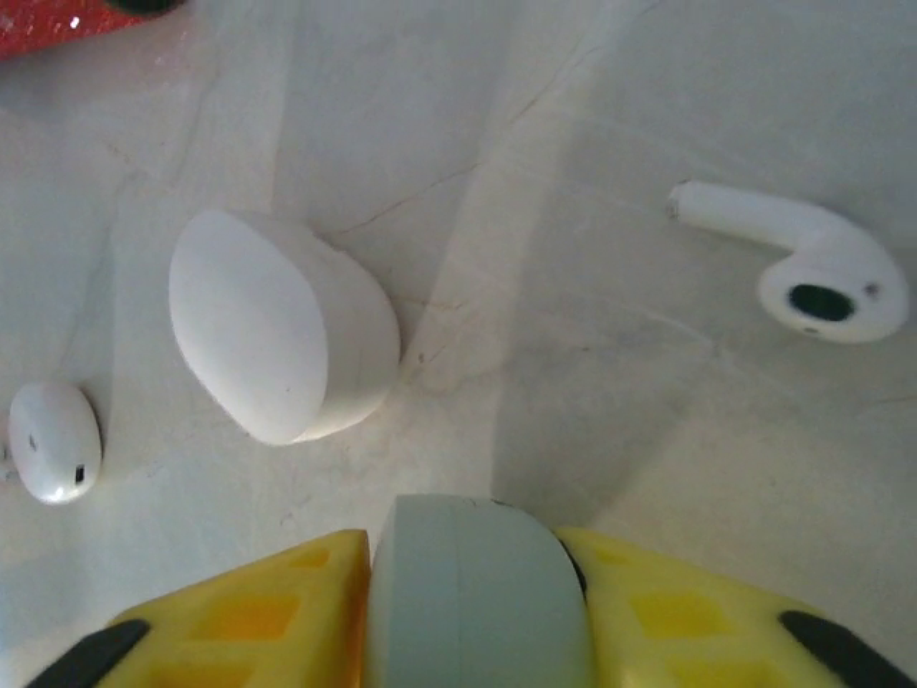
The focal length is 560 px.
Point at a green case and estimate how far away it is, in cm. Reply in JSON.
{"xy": [473, 588], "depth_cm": 6.8}
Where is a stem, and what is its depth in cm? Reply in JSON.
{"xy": [745, 214], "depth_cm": 7.7}
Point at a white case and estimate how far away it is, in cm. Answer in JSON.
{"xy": [280, 327], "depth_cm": 10.8}
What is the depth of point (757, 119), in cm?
7.9
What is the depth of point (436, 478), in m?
0.121
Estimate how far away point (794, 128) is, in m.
0.076
